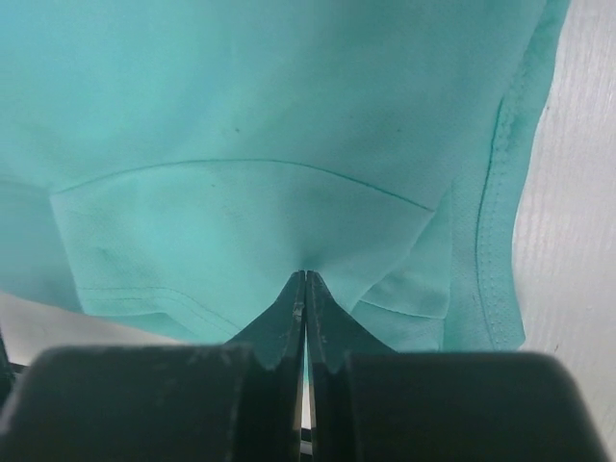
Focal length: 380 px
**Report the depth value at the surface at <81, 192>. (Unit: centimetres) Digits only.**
18.5

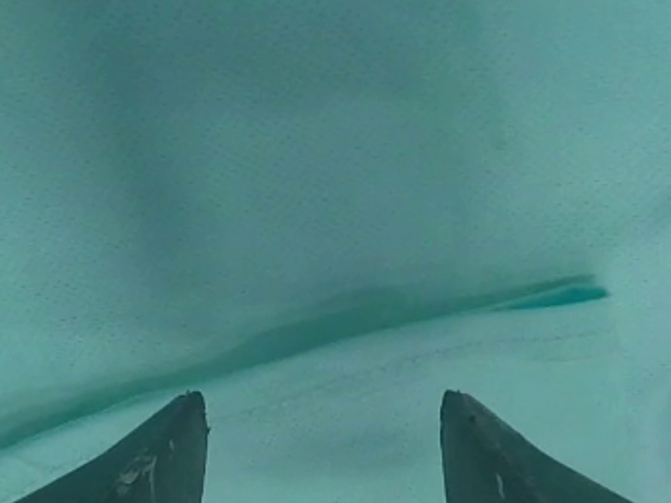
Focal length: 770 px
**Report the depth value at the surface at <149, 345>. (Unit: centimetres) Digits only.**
15.9

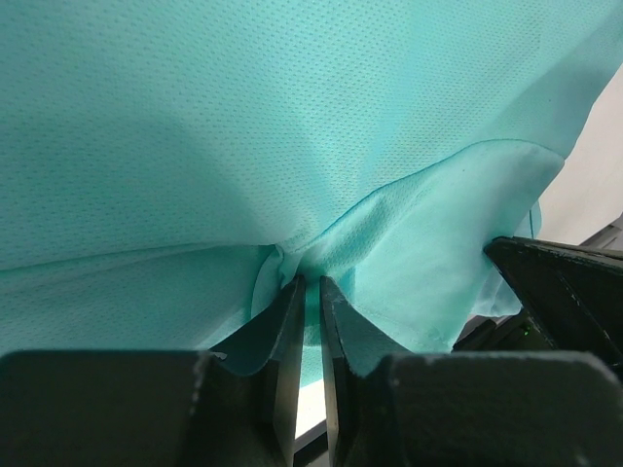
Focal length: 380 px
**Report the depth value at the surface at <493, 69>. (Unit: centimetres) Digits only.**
13.6

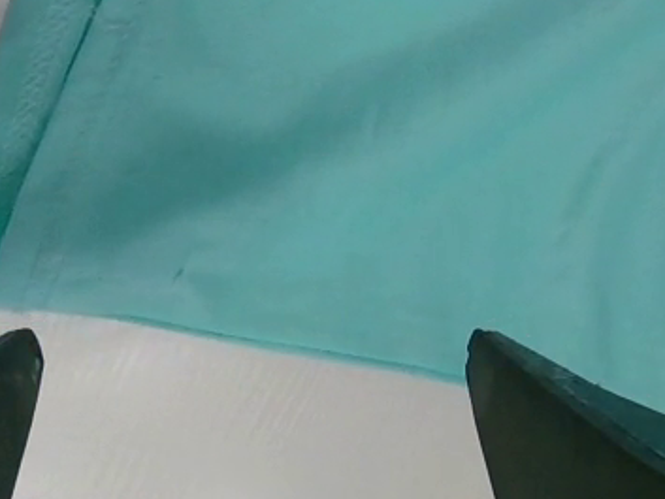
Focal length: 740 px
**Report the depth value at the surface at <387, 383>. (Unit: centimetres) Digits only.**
26.8

